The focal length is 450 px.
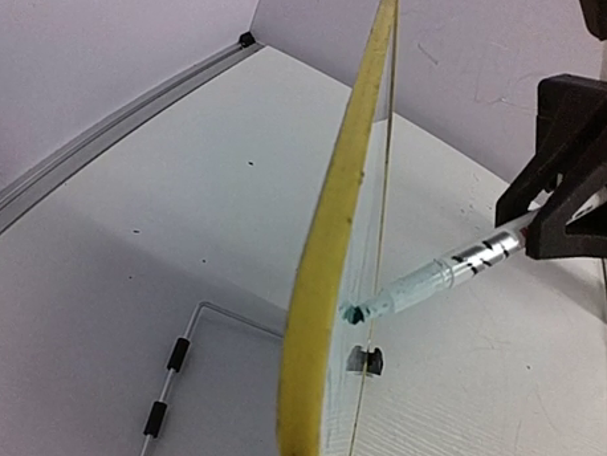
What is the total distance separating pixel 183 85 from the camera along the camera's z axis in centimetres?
60.1

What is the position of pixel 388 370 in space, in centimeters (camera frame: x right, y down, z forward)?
(7.9, 13.2, 40.0)

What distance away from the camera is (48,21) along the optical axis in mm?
348

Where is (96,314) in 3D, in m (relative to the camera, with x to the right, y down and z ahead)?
(-0.173, 0.071, 0.343)

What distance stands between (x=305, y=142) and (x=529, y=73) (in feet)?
1.25

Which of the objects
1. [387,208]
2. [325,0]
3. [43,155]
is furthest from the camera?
[325,0]

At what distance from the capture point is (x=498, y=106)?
68.1 centimetres

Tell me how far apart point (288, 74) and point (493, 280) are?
439 mm

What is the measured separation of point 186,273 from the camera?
1.312ft

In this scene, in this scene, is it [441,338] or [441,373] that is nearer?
[441,373]

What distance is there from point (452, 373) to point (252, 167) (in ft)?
1.04

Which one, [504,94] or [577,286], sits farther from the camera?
[504,94]

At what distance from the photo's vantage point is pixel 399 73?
28.40 inches

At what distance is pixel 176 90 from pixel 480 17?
46.6 centimetres

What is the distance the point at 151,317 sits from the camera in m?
0.36

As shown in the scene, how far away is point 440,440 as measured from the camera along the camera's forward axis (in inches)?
14.40

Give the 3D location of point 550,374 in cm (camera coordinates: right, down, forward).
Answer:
(29.4, 17.2, 46.2)

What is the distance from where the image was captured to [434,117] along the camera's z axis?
741 millimetres

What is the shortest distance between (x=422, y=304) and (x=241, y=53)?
50.7 centimetres

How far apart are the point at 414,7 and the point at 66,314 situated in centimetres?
63.8

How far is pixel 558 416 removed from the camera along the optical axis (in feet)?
1.39

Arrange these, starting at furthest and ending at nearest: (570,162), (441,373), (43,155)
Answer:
1. (43,155)
2. (441,373)
3. (570,162)

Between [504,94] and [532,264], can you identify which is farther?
[504,94]
